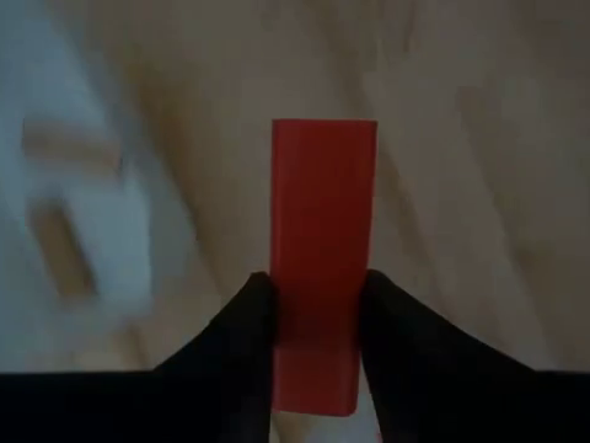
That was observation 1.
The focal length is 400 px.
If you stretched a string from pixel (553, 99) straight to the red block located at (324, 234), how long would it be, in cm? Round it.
22

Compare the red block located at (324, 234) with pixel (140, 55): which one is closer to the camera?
red block located at (324, 234)

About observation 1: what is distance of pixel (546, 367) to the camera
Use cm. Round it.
25

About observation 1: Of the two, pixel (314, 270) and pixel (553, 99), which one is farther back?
pixel (553, 99)

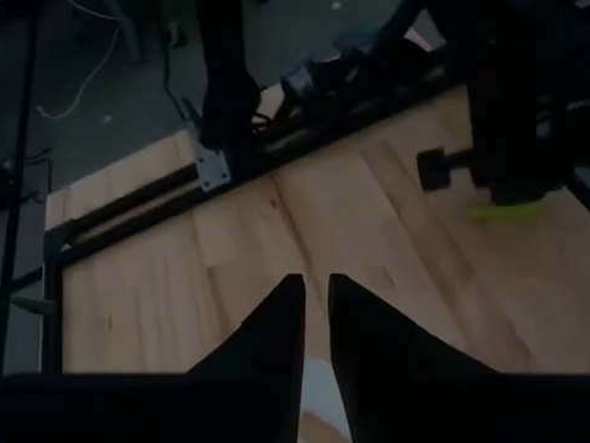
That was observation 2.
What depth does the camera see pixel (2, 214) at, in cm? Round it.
219

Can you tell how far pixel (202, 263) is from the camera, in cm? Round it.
58

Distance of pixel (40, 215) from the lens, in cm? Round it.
210

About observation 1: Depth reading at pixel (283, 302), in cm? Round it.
10

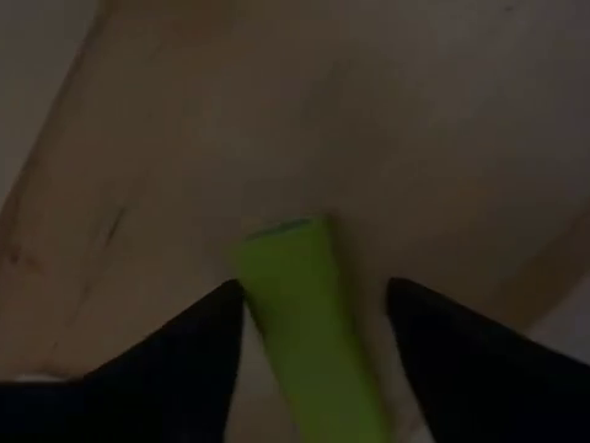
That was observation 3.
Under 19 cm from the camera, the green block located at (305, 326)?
yes

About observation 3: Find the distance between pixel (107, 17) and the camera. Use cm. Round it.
10

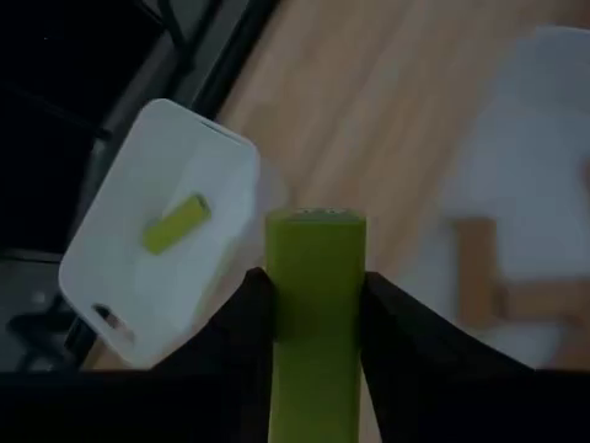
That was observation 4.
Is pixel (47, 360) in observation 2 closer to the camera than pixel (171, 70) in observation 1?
no

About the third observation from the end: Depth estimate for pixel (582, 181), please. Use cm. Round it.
50

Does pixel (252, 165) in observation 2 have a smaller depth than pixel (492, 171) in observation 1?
no

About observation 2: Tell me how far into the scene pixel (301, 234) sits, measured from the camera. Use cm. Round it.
56

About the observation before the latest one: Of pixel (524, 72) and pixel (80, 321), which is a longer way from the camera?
pixel (80, 321)

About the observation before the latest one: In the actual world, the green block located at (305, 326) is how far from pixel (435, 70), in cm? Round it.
7

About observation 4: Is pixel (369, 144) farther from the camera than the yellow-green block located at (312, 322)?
yes

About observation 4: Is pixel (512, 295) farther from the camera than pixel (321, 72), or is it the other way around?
pixel (321, 72)

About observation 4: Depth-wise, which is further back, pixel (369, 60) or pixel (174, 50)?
pixel (174, 50)

